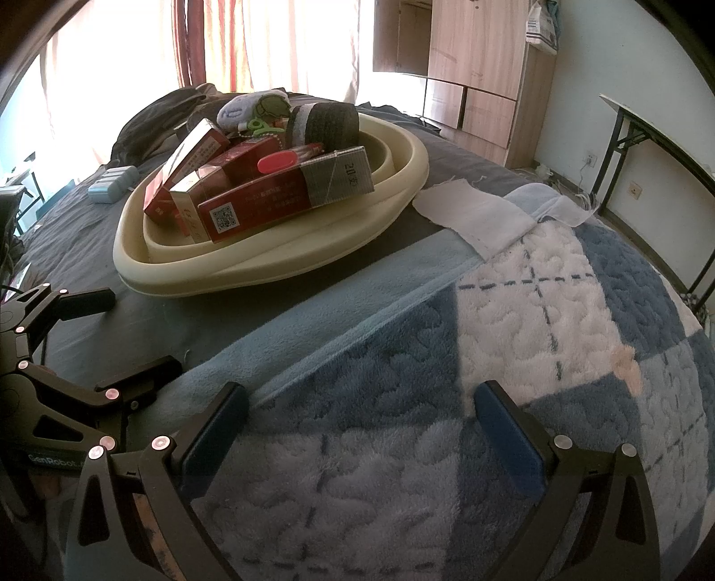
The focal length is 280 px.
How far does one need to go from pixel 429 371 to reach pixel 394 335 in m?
0.02

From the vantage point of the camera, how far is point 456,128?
144.3 centimetres

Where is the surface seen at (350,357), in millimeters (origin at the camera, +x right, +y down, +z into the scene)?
(-6, 24, 124)

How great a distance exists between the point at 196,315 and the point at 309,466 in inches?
4.45

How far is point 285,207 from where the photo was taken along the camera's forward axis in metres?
0.13

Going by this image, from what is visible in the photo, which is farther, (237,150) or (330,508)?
(237,150)

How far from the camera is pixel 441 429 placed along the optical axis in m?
0.10

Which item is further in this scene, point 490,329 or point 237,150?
point 237,150

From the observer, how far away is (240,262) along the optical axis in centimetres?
12.7

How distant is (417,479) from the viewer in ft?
0.30

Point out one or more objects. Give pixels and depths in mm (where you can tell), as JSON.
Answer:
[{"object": "dark rolled cloth", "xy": [326, 121], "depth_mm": 186}, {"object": "plush keychain", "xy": [250, 107], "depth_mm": 174}, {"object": "blue checked blanket", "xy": [513, 358], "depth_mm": 118}, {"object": "red lighter", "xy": [279, 163], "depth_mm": 130}, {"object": "cream basin", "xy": [268, 264], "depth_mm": 127}, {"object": "light blue case", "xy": [111, 183]}]

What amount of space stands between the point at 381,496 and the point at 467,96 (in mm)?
1862

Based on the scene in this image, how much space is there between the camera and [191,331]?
14.2 centimetres

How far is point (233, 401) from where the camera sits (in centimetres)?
9.6

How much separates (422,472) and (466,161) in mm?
270

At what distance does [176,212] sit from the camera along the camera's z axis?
7.24 inches

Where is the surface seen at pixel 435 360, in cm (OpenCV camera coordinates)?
(3.2, 2.5, 12.1)

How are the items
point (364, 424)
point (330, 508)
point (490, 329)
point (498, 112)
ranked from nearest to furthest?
point (330, 508) → point (364, 424) → point (490, 329) → point (498, 112)
